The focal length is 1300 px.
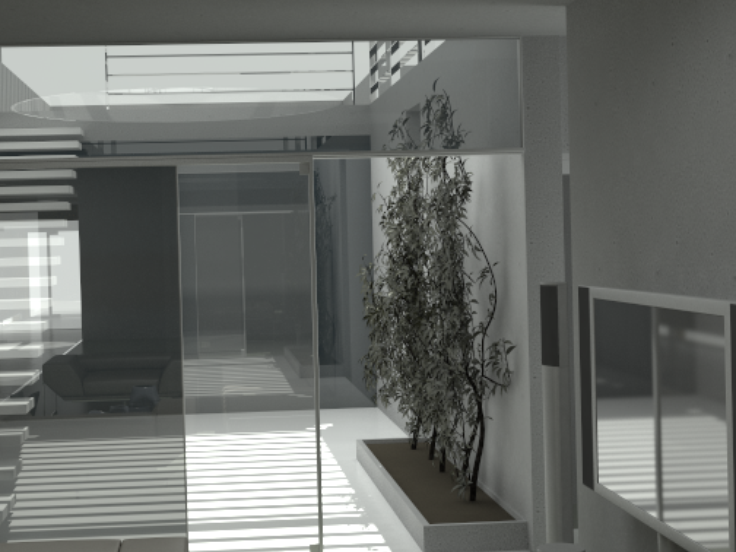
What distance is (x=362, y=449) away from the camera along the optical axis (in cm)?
946

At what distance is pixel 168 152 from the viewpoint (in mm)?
6533

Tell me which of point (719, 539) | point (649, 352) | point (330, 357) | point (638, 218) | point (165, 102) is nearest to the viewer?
point (719, 539)

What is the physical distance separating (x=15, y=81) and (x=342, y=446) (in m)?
4.97

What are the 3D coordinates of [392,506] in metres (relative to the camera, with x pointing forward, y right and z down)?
(8.02, 0.15, 1.42)

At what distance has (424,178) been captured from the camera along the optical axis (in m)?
9.78

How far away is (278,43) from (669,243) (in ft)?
8.70

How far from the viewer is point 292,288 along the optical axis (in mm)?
6586

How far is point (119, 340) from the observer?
648cm

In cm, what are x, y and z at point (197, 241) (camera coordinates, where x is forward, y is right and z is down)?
(652, -86, -17)

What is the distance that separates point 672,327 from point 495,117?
2850mm

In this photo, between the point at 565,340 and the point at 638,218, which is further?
the point at 565,340

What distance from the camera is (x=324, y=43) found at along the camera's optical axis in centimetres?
662

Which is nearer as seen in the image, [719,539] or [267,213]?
[719,539]

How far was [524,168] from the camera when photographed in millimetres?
6765

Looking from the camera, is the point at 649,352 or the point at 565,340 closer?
the point at 649,352

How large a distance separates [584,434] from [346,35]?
254 centimetres

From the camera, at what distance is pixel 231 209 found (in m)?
6.54

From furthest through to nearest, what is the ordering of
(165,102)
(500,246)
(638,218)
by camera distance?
(500,246)
(165,102)
(638,218)

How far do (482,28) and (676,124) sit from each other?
2.05 metres

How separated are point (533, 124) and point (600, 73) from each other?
1.33 meters

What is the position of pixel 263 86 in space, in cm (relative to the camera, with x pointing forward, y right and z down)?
(658, -53, -97)

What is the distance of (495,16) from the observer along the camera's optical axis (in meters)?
6.13
